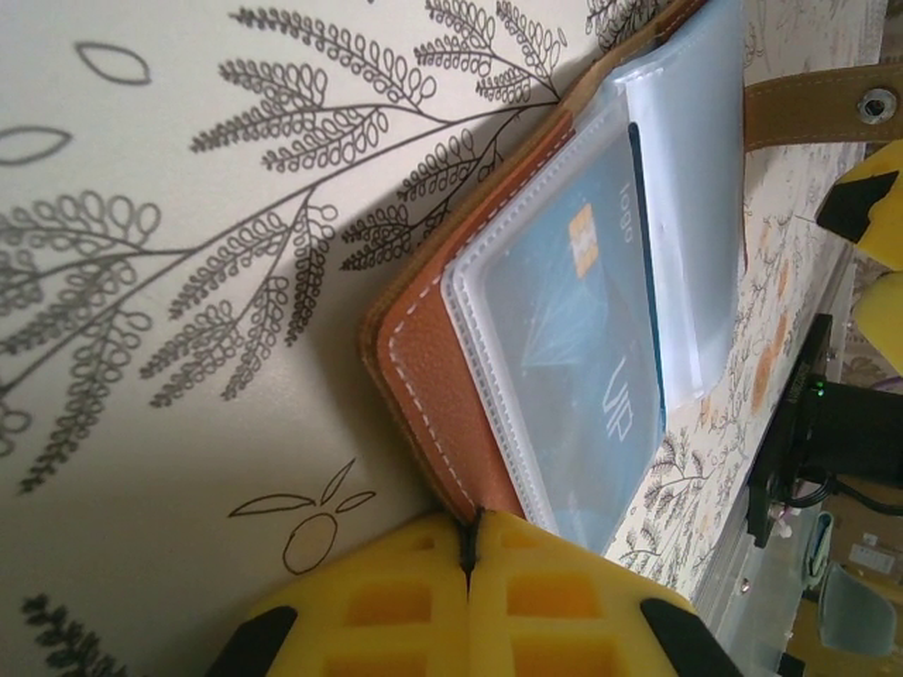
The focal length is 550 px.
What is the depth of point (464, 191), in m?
0.085
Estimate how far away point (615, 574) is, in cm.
6.9
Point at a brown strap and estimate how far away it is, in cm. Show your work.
Pixel: (810, 106)
Edge pixels: (821, 70), (826, 142)
Size in pixels = √((826 − 821)² + (142 − 70)²) = 72 px
True size ≈ 2.1 cm
Distance = focal length × true size / size in pixels = 550 × 2.1 / 72 = 16.0 cm
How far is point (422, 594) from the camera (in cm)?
7.0
